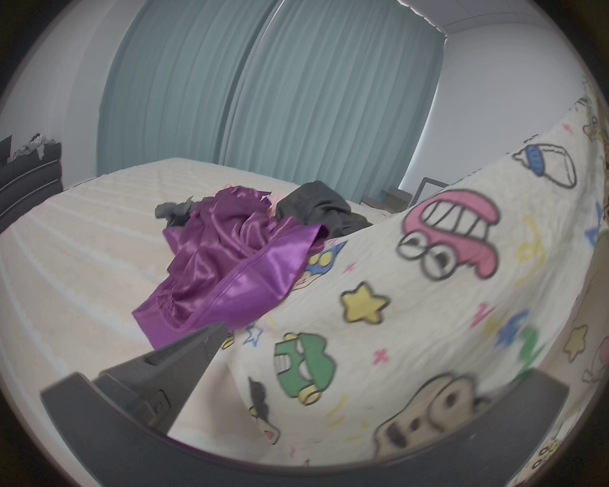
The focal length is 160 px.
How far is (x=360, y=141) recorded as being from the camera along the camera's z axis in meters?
1.293

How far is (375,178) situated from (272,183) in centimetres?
121.0

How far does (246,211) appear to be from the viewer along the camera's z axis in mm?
216

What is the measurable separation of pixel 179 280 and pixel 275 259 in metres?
0.099

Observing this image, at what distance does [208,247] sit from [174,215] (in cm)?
11.3

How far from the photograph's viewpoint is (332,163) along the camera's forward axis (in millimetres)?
1365

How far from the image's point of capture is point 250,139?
115.7 centimetres

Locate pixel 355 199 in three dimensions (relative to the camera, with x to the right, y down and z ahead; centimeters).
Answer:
(54.3, -45.6, 163.5)

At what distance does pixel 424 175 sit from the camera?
125.6 centimetres

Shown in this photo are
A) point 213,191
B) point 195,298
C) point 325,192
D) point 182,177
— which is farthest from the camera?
point 182,177

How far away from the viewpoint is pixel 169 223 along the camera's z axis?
20.5cm

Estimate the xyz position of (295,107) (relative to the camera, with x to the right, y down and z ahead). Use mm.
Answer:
(-60, -1094, 1077)

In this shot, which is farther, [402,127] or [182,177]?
[402,127]

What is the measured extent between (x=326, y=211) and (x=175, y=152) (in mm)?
1585

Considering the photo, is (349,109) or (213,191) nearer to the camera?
(213,191)

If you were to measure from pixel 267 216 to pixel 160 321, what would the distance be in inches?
7.48

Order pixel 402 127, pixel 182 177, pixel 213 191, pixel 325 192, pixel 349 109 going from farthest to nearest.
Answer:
pixel 402 127, pixel 349 109, pixel 182 177, pixel 213 191, pixel 325 192

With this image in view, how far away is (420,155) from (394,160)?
27.6 centimetres

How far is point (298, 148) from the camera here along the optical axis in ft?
4.129

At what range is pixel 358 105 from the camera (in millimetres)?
1114

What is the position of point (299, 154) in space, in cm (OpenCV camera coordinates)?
(-3.4, -75.1, 128.4)

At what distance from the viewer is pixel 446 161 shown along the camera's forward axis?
1.024 m
